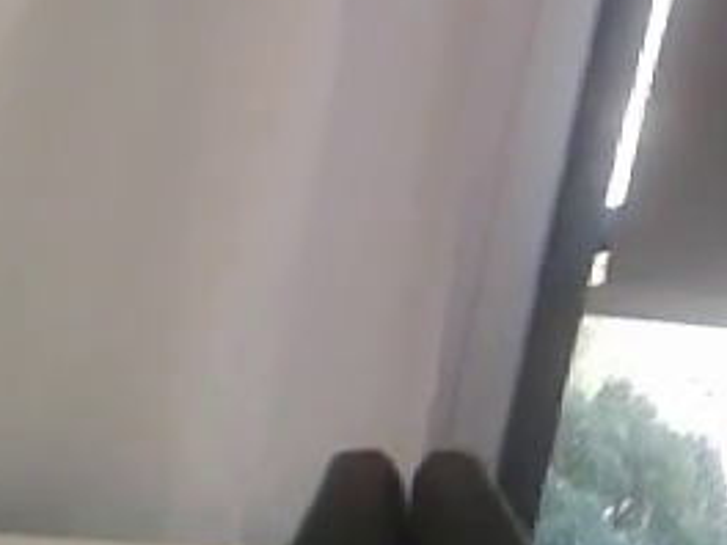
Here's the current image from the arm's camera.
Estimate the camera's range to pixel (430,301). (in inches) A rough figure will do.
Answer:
42 in.
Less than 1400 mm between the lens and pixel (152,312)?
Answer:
Yes
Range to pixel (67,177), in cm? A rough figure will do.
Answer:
98 cm.
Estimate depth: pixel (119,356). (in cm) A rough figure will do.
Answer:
Roughly 104 cm from the viewpoint.
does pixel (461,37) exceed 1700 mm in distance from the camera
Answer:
No
